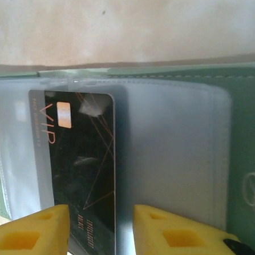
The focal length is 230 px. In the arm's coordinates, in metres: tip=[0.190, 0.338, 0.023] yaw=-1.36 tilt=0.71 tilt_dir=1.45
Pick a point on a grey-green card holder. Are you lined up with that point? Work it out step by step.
Grey-green card holder: pixel (254, 139)
Going straight down, the gripper lands at: (107, 210)
Gap right in the picture ≈ 0.047 m
Gap up in the picture ≈ 0.038 m
Picture right, in the arm's axes = (cos(yaw), sin(yaw)) = (cos(-1.36), sin(-1.36)) = (0.209, -0.978)
Picture up, in the arm's axes = (-sin(yaw), cos(yaw)) = (0.978, 0.209)
Move = gap right × picture right + gap up × picture up = 0.047 × (0.209, -0.978) + 0.038 × (0.978, 0.209) = (0.047, -0.038) m
New position = tip + move = (0.190, 0.338) + (0.047, -0.038) = (0.237, 0.300) m
Length of the move = √(0.047² + (-0.038)²) = 0.060 m
Lined up (within 0.02 m)? 0.060 ≥ 0.02, so no
